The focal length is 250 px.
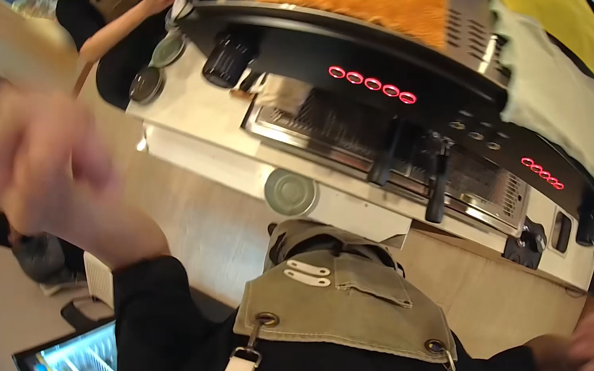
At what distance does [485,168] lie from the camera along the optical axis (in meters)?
0.429

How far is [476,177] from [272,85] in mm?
484

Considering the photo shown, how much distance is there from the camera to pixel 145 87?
0.683 meters

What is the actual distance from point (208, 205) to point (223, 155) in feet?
3.065

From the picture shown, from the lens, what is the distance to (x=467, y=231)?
535 millimetres

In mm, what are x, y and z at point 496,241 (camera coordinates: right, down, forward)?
(577, 157, 519)

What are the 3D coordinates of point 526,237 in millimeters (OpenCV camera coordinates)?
(695, 151, 479)

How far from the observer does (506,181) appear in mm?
413

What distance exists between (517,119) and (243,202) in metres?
1.514

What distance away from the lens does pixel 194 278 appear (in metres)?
1.562

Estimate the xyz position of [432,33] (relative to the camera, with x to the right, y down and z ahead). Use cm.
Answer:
(11.5, -13.2, 15.5)

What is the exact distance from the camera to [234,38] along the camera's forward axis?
22.9 centimetres

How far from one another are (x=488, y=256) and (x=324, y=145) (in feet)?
5.286

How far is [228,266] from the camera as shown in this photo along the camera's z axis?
1.539 meters

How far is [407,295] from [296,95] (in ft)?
1.316

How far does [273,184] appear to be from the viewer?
667 mm

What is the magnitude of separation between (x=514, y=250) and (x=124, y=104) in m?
1.397

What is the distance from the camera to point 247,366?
0.506 feet
